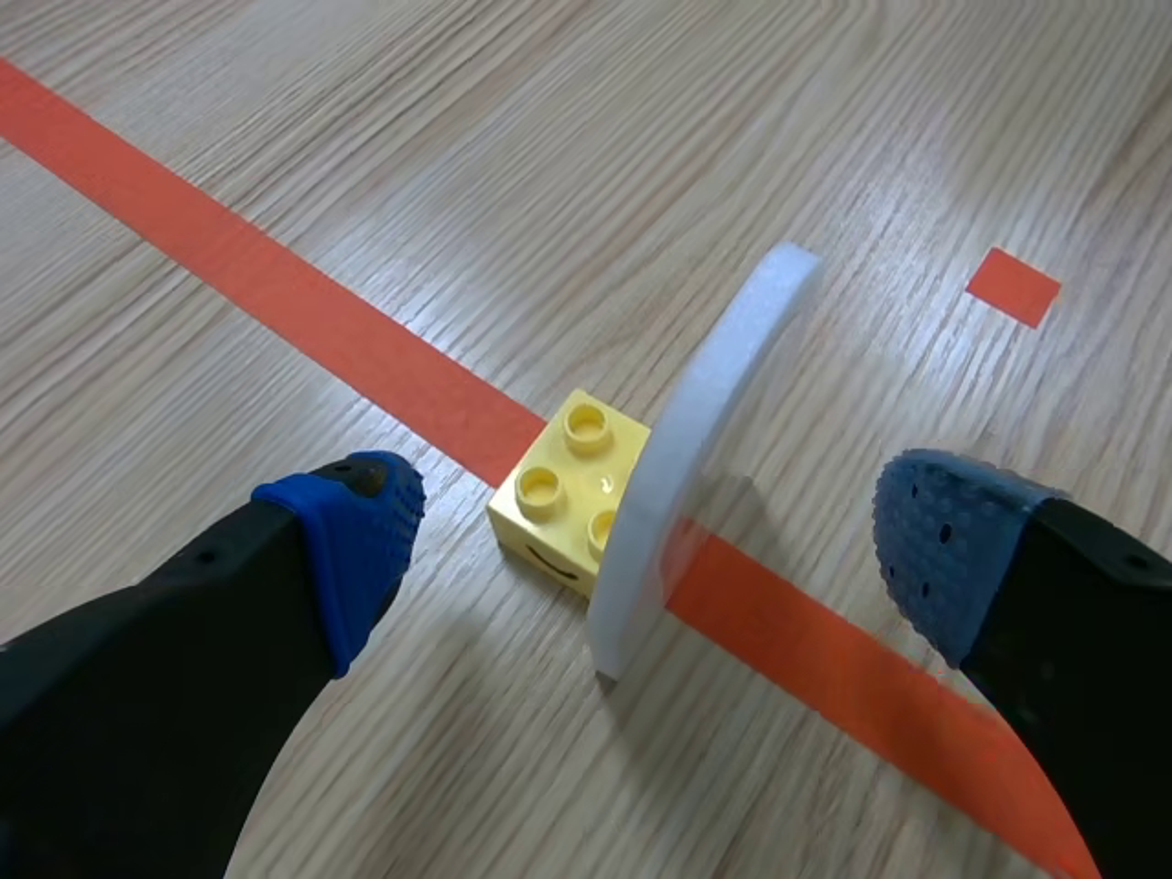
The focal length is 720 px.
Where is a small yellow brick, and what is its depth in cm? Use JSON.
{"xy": [570, 493], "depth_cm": 13.7}
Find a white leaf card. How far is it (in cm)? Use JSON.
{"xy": [674, 455], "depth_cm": 8.0}
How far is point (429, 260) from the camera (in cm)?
18.7
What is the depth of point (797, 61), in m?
0.225
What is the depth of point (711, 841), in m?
0.131
